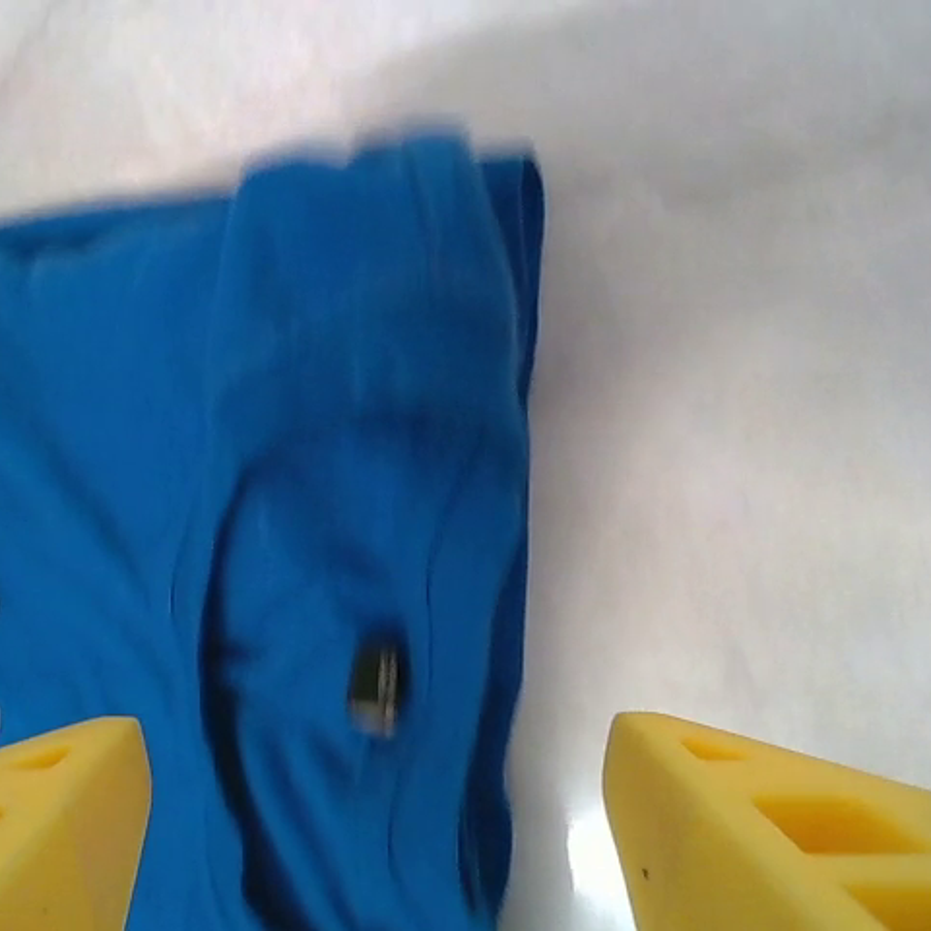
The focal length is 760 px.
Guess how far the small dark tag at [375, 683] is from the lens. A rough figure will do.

6 inches.

